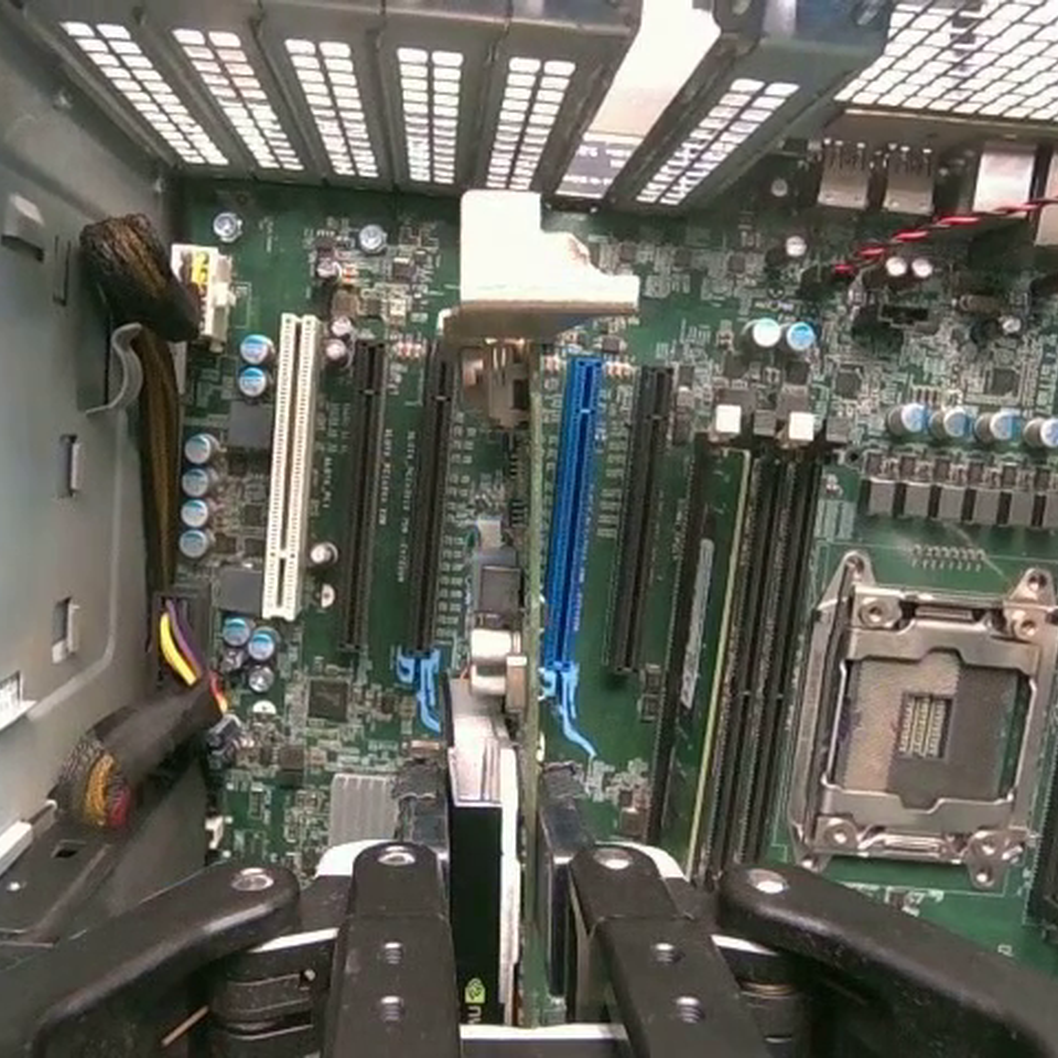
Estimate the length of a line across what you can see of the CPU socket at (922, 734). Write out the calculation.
Actual size: about 8.3 cm
Edges: (907, 858), (940, 593)
Size in pixels = sqrt((940 - 907)^2 + (858 - 593)^2) = 267 px
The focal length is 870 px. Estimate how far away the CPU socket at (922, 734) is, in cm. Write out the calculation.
Distance = focal length * actual size / size in pixels = 870 * 8.3 / 267 = 27.0 cm
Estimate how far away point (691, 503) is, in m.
0.256
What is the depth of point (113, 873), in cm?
18.0
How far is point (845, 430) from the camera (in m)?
0.237
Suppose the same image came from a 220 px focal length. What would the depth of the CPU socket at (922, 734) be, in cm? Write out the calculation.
Distance = focal length * actual size / size in pixels = 220 * 8.3 / 267 = 6.8 cm
